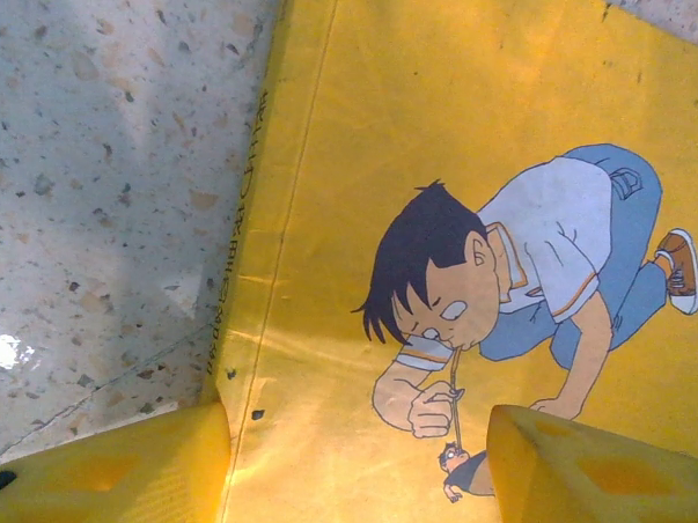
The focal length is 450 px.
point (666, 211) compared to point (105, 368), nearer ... point (105, 368)
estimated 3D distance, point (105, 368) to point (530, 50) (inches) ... 4.6
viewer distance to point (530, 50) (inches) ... 4.0
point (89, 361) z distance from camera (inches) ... 3.6
